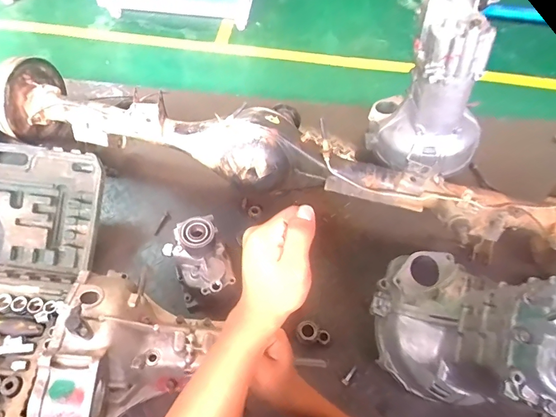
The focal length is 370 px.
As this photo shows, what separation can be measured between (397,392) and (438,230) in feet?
1.264

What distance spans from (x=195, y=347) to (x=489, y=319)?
0.479 meters

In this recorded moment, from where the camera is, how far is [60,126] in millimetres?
1086

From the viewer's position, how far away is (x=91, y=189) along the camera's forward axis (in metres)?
0.843

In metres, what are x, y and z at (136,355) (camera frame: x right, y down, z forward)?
(-0.240, 0.247, 0.606)

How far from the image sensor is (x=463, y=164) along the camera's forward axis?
0.995m

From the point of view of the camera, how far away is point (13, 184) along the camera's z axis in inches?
32.60

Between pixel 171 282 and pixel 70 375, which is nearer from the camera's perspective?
pixel 70 375

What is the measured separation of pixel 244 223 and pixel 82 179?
410 millimetres

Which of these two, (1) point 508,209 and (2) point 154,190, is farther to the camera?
(2) point 154,190

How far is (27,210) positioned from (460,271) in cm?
97.5

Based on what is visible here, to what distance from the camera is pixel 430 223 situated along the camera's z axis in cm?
91.5

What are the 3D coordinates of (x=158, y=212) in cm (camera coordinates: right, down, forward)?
(-32.9, 1.0, 99.6)

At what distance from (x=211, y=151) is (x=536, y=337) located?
0.719m

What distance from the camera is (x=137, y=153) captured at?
41.54 inches

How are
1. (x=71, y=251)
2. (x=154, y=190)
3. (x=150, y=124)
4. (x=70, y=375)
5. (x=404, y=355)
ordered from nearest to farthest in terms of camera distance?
1. (x=70, y=375)
2. (x=404, y=355)
3. (x=71, y=251)
4. (x=150, y=124)
5. (x=154, y=190)

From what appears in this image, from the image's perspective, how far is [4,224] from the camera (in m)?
0.814

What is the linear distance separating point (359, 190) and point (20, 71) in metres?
0.922

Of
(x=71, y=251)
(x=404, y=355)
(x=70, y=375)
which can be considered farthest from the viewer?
(x=71, y=251)

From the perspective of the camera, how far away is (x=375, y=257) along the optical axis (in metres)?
0.990

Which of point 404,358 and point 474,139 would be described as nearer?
point 404,358

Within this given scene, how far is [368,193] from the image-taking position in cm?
89.1

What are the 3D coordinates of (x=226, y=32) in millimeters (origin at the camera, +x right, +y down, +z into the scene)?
(-371, -1242, 2634)
